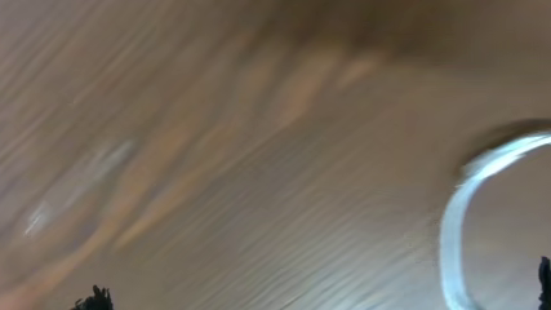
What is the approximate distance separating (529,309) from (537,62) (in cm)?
12.0

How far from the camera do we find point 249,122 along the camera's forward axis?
0.23m

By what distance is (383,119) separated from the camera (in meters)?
0.21

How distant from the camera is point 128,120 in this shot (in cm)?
24.8

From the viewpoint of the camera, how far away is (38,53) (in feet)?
0.86

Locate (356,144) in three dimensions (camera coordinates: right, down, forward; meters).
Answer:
(0.042, -0.006, 0.213)

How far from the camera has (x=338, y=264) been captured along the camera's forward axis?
0.715ft

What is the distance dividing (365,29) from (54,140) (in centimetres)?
19.2

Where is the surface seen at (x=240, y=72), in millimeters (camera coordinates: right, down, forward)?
(-18, -44, 229)

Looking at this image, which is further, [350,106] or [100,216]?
[100,216]

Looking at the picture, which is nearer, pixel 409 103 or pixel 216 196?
pixel 409 103

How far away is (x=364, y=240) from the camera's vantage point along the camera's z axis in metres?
0.21

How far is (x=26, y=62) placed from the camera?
0.27m

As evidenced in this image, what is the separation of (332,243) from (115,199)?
0.13 metres

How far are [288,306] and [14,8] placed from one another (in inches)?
9.34

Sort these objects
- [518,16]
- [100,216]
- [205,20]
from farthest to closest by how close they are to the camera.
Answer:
[100,216] → [205,20] → [518,16]

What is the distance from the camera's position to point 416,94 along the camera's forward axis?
0.669 feet

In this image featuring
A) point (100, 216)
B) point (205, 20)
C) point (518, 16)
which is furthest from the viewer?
point (100, 216)

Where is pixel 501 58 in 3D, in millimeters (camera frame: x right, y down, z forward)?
(109, -46, 192)

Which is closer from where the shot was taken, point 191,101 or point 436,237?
point 436,237

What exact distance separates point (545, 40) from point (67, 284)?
0.30m

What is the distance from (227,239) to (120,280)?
7.3 centimetres

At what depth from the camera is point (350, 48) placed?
0.696 feet
